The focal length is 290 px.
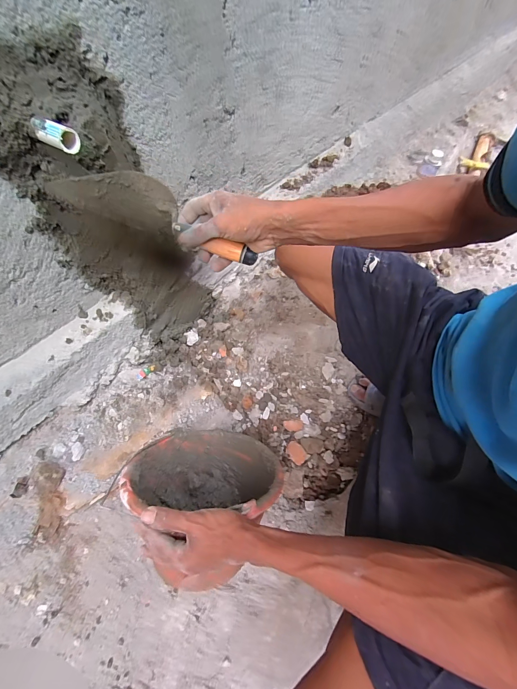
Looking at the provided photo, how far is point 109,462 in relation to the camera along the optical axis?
591mm

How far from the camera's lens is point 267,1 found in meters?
0.511

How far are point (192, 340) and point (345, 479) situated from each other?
1.586 feet

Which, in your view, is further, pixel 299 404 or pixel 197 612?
pixel 299 404

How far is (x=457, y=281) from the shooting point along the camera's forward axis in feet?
2.972

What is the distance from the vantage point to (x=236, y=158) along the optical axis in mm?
657

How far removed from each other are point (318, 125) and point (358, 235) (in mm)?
635

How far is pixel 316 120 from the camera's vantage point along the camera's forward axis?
0.779 m

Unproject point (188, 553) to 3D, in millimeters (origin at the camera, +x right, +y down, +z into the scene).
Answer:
(-83, 247, 345)

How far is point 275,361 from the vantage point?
75.5cm

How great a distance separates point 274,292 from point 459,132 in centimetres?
125.7

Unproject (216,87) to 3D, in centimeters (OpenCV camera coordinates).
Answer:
(-7.7, -46.8, 53.3)

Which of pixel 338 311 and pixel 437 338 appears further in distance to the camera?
pixel 338 311

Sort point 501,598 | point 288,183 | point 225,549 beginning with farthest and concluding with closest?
point 288,183 → point 225,549 → point 501,598

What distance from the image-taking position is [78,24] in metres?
0.362

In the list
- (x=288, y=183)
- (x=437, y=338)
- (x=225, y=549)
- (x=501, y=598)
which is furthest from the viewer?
(x=288, y=183)

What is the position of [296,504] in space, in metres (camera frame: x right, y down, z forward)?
(0.078, 0.329, 0.599)

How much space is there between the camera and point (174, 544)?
353mm

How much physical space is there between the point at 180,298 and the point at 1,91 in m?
0.419

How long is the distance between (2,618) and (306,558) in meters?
0.563

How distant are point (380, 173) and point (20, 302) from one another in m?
1.137

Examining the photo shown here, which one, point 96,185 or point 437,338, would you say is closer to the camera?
point 96,185

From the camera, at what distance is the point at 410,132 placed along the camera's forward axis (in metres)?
1.108
